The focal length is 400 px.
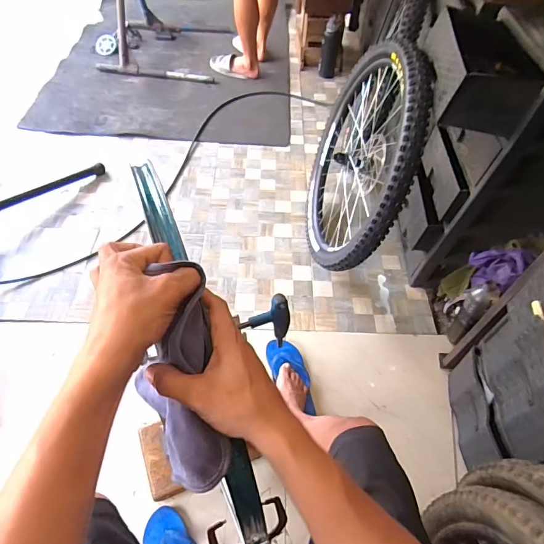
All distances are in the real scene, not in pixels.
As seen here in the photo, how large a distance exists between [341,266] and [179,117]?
1175 mm

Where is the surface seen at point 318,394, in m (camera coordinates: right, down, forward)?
(0.133, 0.350, 1.131)

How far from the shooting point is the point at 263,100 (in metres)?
2.054

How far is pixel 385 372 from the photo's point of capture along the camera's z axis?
1.186 metres

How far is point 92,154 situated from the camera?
5.706 ft

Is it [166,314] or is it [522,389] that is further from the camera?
[522,389]

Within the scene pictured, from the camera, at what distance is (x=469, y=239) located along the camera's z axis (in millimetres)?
1161

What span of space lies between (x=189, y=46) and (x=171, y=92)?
0.532 m

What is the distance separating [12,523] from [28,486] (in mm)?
21

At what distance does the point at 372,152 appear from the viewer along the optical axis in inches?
48.74

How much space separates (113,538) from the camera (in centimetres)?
48.3

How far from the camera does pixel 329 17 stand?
205.4cm

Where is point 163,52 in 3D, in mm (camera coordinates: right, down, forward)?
(-624, -1267, 2282)

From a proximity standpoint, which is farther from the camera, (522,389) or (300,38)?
(300,38)

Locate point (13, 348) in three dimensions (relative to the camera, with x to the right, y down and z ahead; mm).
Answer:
(-859, 253, 1317)

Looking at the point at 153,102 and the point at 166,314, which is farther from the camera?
the point at 153,102

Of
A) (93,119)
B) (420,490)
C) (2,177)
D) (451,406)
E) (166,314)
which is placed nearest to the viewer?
(166,314)

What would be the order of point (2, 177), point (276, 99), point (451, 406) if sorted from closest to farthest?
point (451, 406), point (2, 177), point (276, 99)

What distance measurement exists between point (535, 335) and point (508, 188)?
1.410 ft

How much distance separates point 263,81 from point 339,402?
1.762m

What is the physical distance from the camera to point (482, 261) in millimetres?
1131

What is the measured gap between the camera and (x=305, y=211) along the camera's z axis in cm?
156.6

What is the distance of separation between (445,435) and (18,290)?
1.380m
